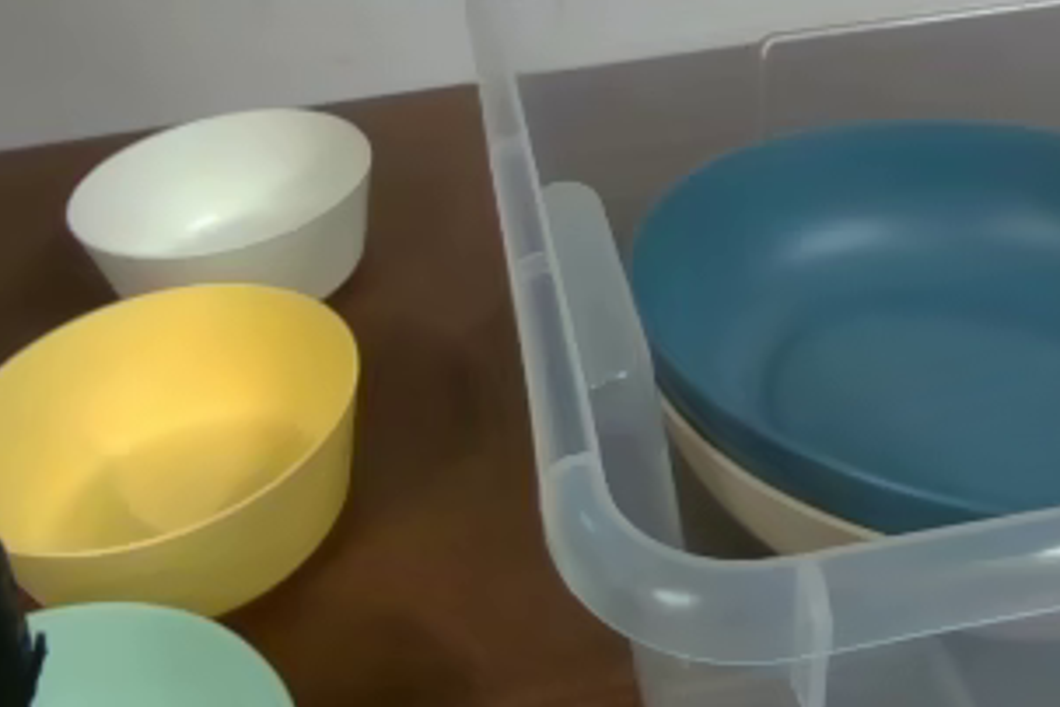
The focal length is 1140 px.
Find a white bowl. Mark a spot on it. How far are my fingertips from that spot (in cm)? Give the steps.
Where the fingertips would meet: at (571, 594), depth: about 9.5 cm
White bowl: at (222, 201), depth: about 49.9 cm
Forward = object depth - fingertip depth = 49.9 - 9.5 = 40.4 cm
Right of the fingertips: about -15.7 cm
Down from the fingertips: about -3.0 cm
Straight-line distance = sqrt(forward^2 + right^2 + down^2) = sqrt(40.4^2 + (-15.7)^2 + (-3.0)^2) = 43.4 cm
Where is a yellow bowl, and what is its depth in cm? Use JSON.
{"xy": [145, 449], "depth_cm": 37.3}
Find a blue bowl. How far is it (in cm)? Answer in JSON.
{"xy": [984, 316], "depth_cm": 36.5}
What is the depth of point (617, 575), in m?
0.159
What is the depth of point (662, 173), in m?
0.409
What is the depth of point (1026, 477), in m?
0.307
